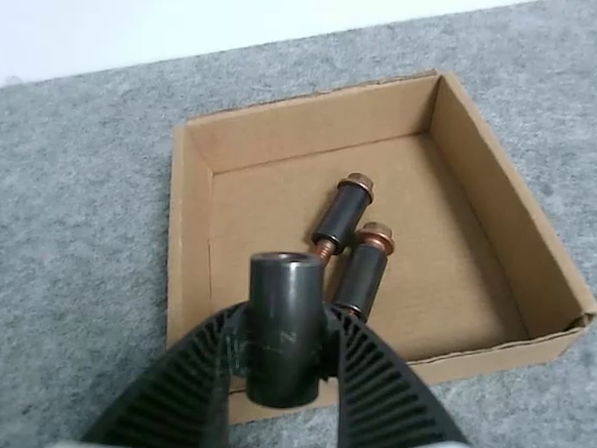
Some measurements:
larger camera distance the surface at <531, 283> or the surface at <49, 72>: the surface at <49, 72>
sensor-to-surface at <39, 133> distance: 33.8 centimetres
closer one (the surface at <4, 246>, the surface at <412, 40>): the surface at <4, 246>
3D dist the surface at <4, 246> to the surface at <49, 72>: 17.8 centimetres
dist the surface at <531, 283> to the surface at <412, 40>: 22.6 centimetres
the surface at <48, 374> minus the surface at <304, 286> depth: 10.6 centimetres
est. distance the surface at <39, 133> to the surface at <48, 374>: 19.3 centimetres
